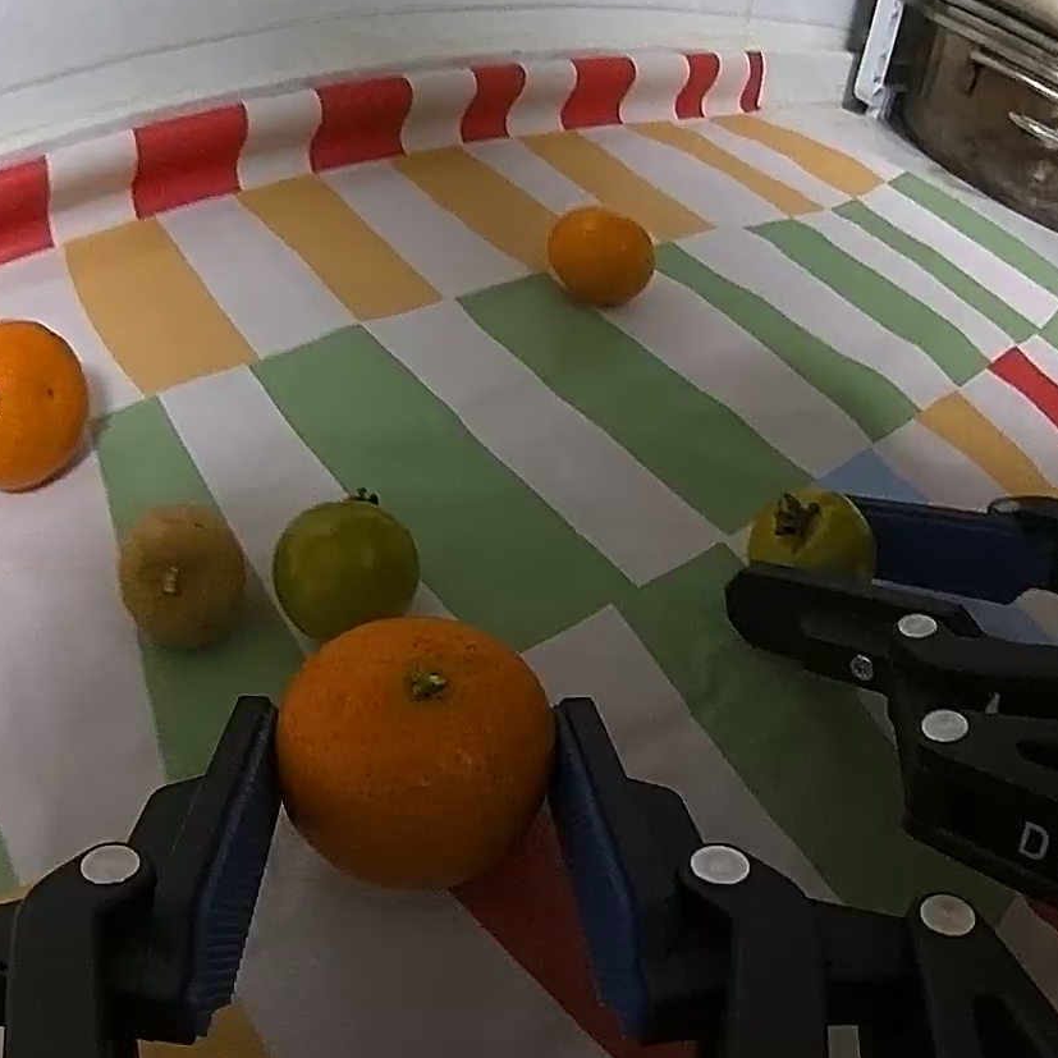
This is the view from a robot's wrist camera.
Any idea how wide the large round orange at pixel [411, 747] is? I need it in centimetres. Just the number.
3.9

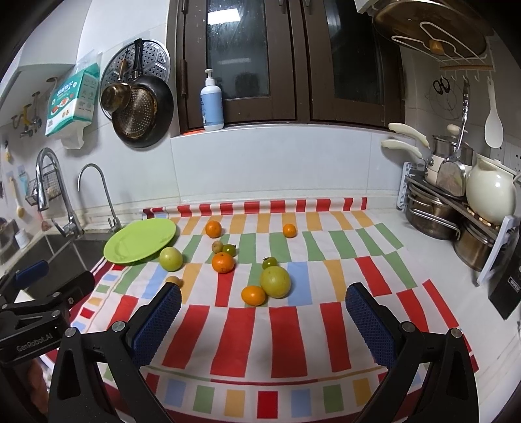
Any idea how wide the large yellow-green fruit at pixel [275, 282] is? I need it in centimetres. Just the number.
4.7

